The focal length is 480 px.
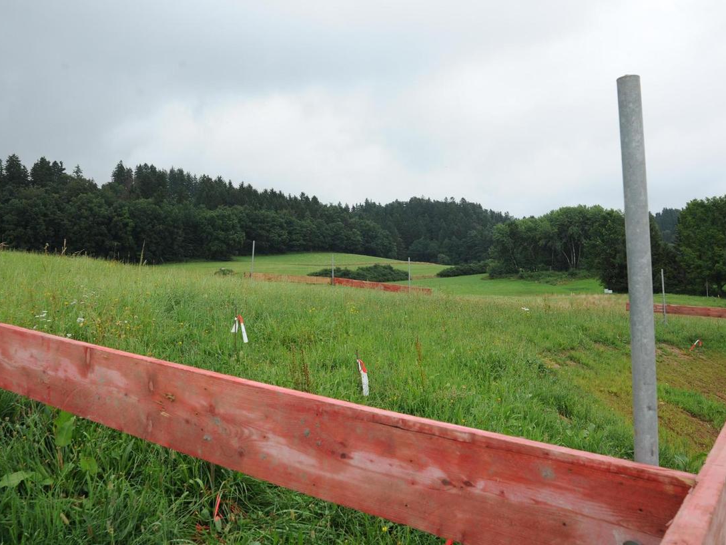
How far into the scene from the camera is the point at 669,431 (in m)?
6.25

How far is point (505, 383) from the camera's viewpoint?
5574 millimetres

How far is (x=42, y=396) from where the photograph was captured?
2360mm

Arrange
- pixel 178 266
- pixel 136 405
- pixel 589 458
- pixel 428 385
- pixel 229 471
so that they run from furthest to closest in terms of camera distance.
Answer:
1. pixel 178 266
2. pixel 428 385
3. pixel 229 471
4. pixel 136 405
5. pixel 589 458

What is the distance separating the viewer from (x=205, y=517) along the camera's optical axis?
2.44 meters

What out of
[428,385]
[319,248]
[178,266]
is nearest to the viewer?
[428,385]

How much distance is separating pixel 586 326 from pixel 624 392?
4274mm

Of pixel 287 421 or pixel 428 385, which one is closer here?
pixel 287 421

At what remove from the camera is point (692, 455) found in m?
5.04

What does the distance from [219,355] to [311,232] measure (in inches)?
1684

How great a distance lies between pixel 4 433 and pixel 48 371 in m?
1.01

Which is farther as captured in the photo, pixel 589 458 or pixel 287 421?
pixel 287 421

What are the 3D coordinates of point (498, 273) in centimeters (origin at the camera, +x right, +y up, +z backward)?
(1356, -11, -4995)

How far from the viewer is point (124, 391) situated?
2059mm

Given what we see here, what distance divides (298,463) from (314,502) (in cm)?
125

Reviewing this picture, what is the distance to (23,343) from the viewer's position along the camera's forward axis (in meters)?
2.41

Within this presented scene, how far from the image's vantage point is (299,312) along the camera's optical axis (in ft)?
24.8

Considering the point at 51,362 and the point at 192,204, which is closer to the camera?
the point at 51,362

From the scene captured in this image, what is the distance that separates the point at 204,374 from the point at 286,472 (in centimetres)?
50

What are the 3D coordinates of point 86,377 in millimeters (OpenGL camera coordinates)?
(-1312, -495, -2176)

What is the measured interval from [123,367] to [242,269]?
20.7 meters

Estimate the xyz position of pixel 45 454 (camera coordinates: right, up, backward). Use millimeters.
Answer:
(-1891, -1081, -2710)

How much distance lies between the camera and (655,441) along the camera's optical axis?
1.78 m
